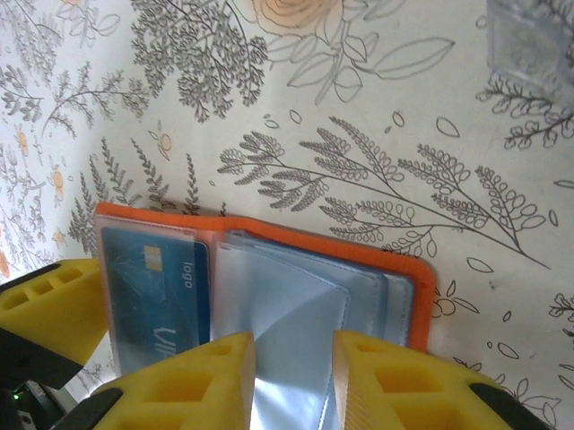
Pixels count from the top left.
[INFO] TCP approach distance the blue credit card at x=158, y=273 (millimetres): 53
[INFO] end effector lateral offset to the blue credit card at x=158, y=273 (millimetres; use signs: + is right): -56
[INFO] finger-to-orange cover at x=404, y=264 gap (millimetres): 40
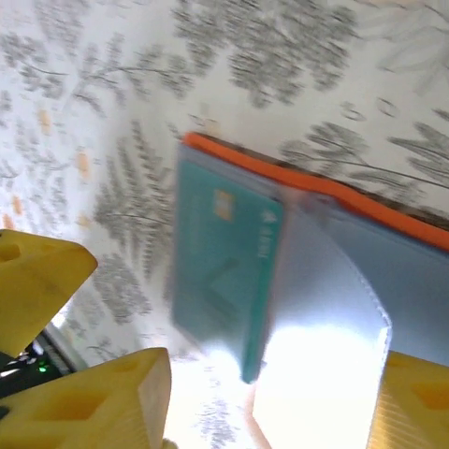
[INFO] TCP approach distance the teal credit card at x=228, y=224 (millimetres): 55
[INFO] end effector lateral offset to the teal credit card at x=228, y=224 (millimetres; positive means right): -11
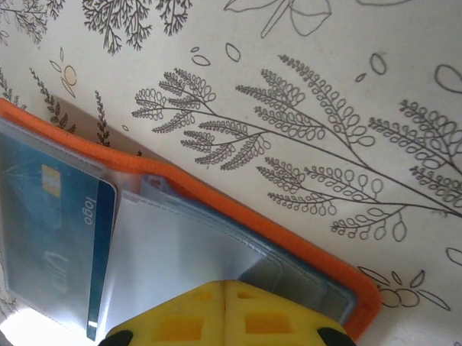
[INFO] TCP approach distance the blue credit card at x=58, y=208 (millimetres): 26
[INFO] end effector lateral offset to the blue credit card at x=58, y=208 (millimetres; use signs: + is right): -61
